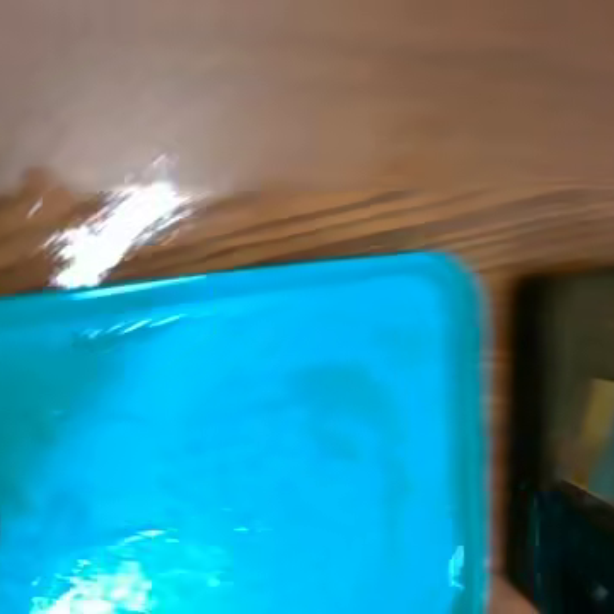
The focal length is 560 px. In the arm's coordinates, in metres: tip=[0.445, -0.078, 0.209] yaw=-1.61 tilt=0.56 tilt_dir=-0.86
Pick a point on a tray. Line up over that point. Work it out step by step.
Tray: pixel (142, 425)
Going straight down, the gripper lands at: (92, 339)
Gap right in the picture ≈ 0.025 m
Gap up in the picture ≈ -0.049 m
Picture right, in the arm's axes = (cos(yaw), sin(yaw)) = (cos(-1.61), sin(-1.61)) = (-0.039, -0.999)
Picture up, in the arm's axes = (-sin(yaw), cos(yaw)) = (0.999, -0.039)
Move = gap right × picture right + gap up × picture up = 0.025 × (-0.039, -0.999) + (-0.049) × (0.999, -0.039) = (-0.050, -0.023) m
Target = tip + move = (0.445, -0.078) + (-0.050, -0.023) = (0.395, -0.101) m
Length of the move = √((-0.050)² + (-0.023)²) = 0.055 m
Lined up already (within 0.02 m)? 0.055 ≥ 0.02, so no
